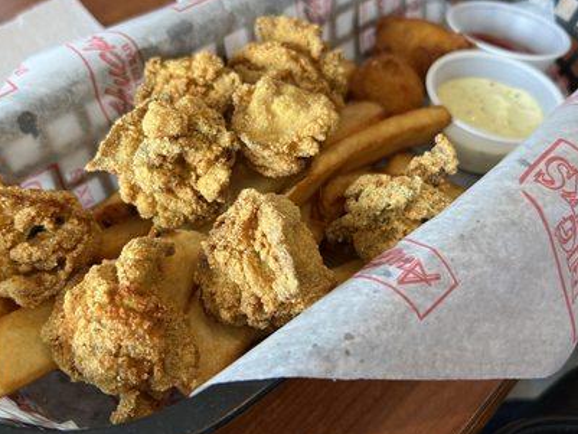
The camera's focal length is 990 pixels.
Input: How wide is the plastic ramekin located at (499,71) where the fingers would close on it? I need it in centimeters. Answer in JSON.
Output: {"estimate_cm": 5.6}
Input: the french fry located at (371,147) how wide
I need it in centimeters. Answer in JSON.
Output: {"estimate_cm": 1.3}
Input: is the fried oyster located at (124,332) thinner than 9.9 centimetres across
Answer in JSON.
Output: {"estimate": true}
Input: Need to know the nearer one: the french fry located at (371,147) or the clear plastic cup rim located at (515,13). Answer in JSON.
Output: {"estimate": "french fry"}
